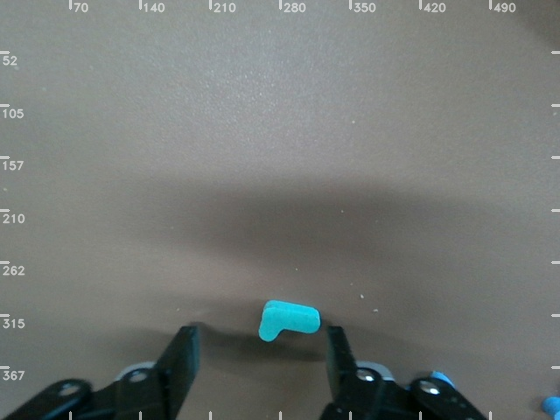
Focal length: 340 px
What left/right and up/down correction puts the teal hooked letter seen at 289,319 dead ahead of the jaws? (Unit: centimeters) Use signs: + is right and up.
1.3, 1.7
